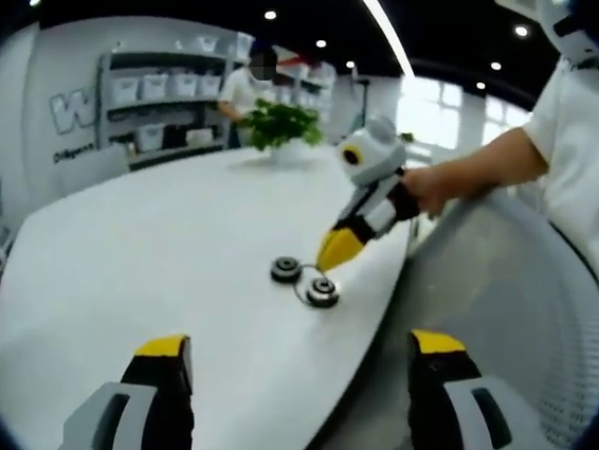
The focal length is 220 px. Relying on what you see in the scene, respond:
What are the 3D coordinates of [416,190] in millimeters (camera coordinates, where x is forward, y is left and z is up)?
(251, -145, 44)

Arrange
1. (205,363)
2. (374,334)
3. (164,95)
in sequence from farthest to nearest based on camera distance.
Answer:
(164,95) > (374,334) > (205,363)

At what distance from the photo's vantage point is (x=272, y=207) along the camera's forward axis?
0.532 metres

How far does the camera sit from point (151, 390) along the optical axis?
50 millimetres

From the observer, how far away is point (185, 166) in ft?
3.091

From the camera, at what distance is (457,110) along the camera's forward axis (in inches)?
134.75

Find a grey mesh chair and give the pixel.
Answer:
(509, 291)

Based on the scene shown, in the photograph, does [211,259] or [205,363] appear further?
[211,259]

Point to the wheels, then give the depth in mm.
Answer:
[321,291], 261 mm

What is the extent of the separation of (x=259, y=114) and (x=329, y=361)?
92.4 cm

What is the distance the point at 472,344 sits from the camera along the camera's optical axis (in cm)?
14.9

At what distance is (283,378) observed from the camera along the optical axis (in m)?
0.173

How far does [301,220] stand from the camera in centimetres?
47.6

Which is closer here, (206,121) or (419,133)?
(206,121)

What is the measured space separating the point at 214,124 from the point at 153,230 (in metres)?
2.843

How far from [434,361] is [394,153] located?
220mm

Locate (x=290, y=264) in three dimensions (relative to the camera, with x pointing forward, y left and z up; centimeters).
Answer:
(30.2, 1.2, -5.3)

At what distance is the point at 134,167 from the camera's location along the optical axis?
79.86 inches

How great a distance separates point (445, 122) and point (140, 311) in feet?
17.357
